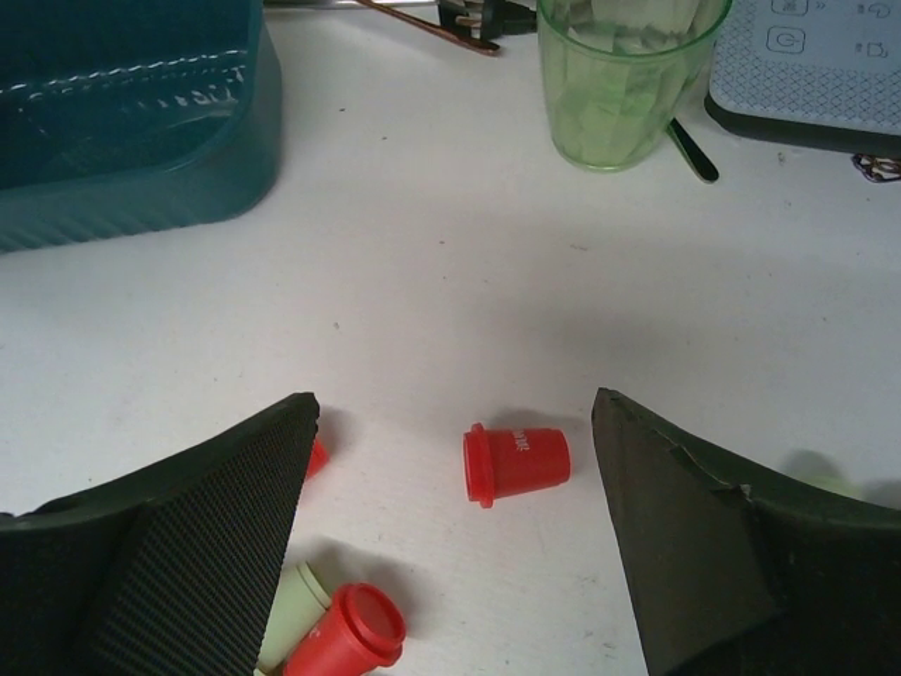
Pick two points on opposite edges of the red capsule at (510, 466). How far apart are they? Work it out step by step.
True size ≈ 4.6 cm
Opposite edges: (465, 466), (570, 466)
Apparent size = 570 − 465 = 105 px
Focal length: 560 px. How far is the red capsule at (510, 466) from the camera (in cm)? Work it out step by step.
Depth = focal length × true size ÷ apparent size = 560 × 4.6 ÷ 105 = 24.5 cm
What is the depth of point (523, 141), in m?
0.32
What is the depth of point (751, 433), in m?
0.25
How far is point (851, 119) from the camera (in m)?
0.25
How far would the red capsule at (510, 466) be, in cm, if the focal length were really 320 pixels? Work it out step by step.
Depth = focal length × true size ÷ apparent size = 320 × 4.6 ÷ 105 = 14.0 cm
